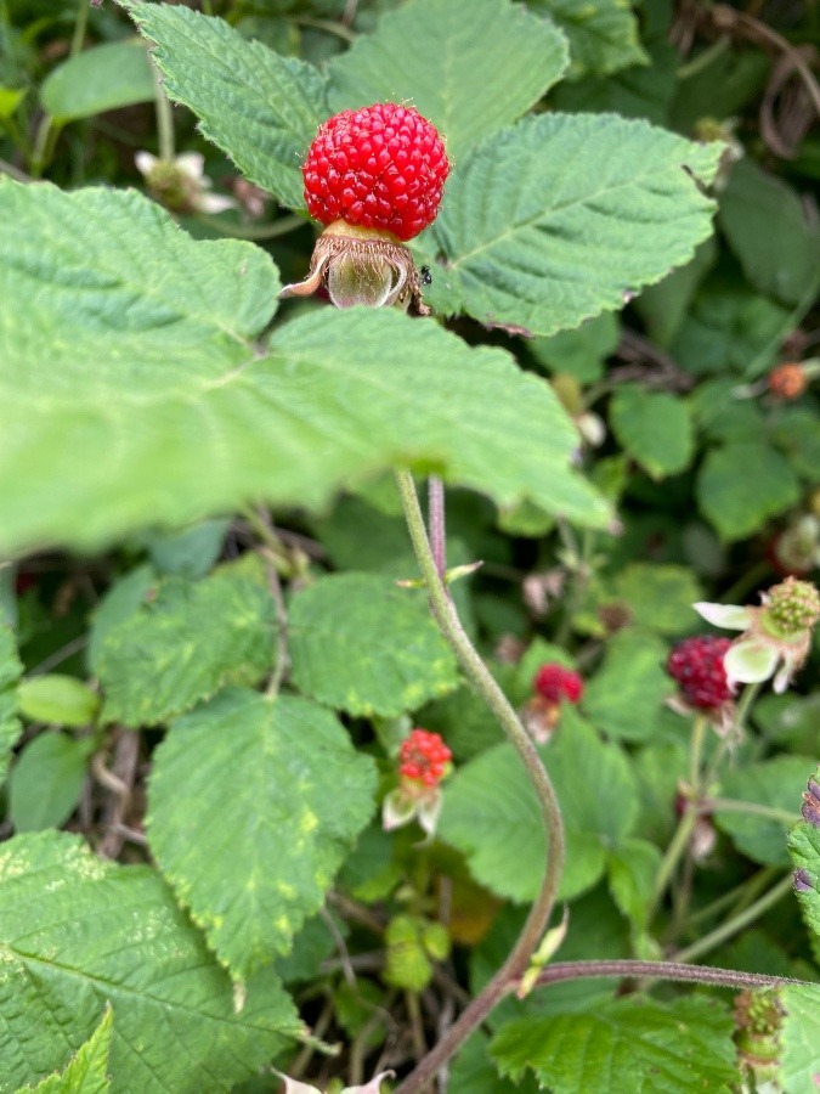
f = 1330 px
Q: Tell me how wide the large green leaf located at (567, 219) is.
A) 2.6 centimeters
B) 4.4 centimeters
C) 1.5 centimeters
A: A
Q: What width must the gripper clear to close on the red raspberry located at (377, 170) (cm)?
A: 1.6 centimeters
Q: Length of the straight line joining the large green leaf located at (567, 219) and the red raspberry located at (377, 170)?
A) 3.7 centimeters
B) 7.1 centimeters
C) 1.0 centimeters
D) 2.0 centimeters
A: A
